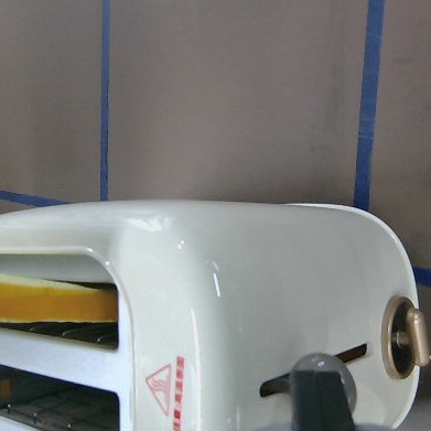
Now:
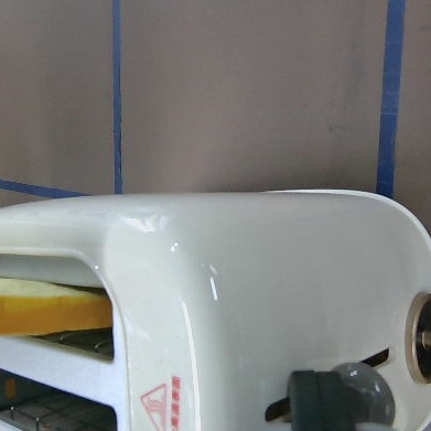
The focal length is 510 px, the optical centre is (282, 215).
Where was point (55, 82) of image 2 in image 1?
[41, 93]
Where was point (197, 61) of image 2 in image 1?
[185, 80]
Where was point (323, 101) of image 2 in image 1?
[305, 123]
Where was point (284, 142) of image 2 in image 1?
[268, 160]
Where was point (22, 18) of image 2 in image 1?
[8, 29]
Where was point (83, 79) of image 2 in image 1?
[70, 92]
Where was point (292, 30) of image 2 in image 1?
[277, 56]
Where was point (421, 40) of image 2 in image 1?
[396, 71]
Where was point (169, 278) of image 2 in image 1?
[176, 290]
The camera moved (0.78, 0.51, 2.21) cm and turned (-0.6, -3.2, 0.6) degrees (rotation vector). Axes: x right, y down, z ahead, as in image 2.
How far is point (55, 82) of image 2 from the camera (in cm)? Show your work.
Same point in image 1: (41, 93)
Lens distortion: small
With the camera's turn undone = (41, 93) rotated by (0.6, 3.2, -0.6) degrees = (73, 93)
Disparity in x = 73 - 55 = 18 px
Pixels from centre = 73 - 282 = -209 px
Depth = (focal length × move right - pixels from centre × move ahead) / disparity = (510 × 0.78 - (-209) × 2.21) / 18 = (397.8 - (-461.89)) / 18 = 859.69 / 18 = 47.8 cm
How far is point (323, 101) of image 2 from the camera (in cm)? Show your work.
Same point in image 1: (305, 123)
Lens distortion: small
With the camera's turn undone = (305, 123) rotated by (0.6, 3.2, -0.6) degrees = (333, 117)
Disparity in y = 117 - 101 = 16 px
Pixels from centre = 117 - 215 = -98 px
Depth = (focal length × move down - pixels from centre × move ahead) / disparity = (510 × 0.51 - (-98) × 2.21) / 16 = (260.1 - (-216.58)) / 16 = 476.68 / 16 = 29.8 cm
